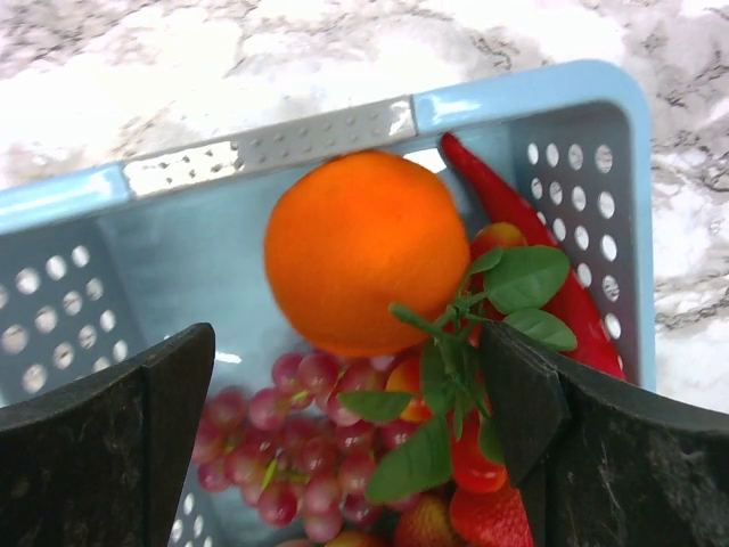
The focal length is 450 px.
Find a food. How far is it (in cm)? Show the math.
Location: (366, 236)
Edge pixels: (277, 300), (457, 210)
Size in the image = √((457 - 277)² + (300 - 210)²) = 201 px
Real size ≈ 6.6 cm
Depth = focal length × real size / size in the image = 450 × 6.6 / 201 = 14.8 cm
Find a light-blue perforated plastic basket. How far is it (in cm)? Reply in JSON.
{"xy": [122, 253], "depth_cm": 20.6}
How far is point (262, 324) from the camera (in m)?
0.22
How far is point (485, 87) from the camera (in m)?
0.12
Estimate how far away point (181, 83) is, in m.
0.19
